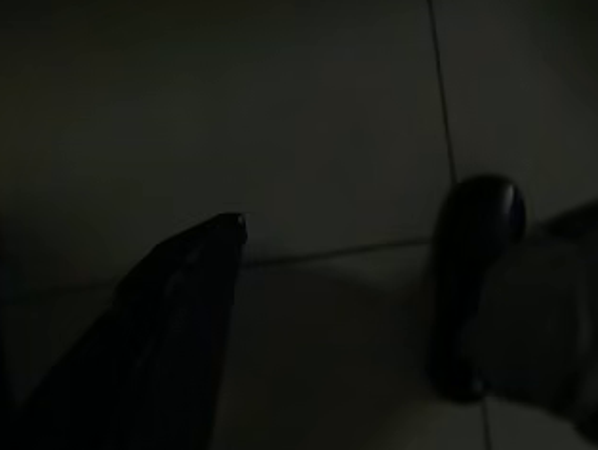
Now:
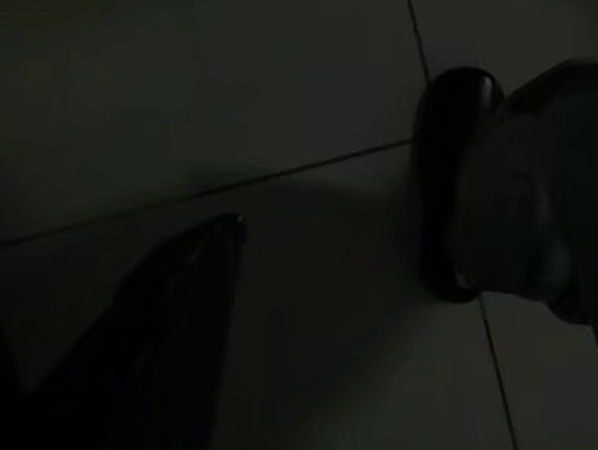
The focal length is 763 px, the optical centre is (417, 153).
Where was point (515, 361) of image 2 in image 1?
out of view
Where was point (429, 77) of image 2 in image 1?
[455, 179]
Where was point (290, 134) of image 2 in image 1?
[315, 220]
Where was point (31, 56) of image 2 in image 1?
[77, 119]
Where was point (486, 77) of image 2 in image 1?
[510, 185]
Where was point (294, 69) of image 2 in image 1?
[327, 159]
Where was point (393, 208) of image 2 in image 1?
[406, 303]
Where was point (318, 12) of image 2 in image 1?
[357, 107]
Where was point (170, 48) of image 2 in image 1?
[211, 126]
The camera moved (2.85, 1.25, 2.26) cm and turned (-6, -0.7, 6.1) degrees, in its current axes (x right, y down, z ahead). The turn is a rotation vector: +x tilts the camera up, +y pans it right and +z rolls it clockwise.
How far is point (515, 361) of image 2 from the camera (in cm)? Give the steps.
In image 1: out of view, so can't triangulate
Depth by eye ≈ 65.9 cm
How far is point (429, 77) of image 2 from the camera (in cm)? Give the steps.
In image 1: (455, 179)
Lens distortion: small
Corrected for the turn = (455, 179) rotated by (6, 0.7, -6.1) degrees = (463, 94)
Parallax in x = 463 - 429 = 34 px
Pixels from centre = 463 - 417 = 46 px
Depth = (focal length × move right - pixels from centre × move ahead) / parallax = (763 × 2.85 - 46 × 2.26) / 34 = (2174.55 - 103.96) / 34 = 2070.59 / 34 = 60.9 cm
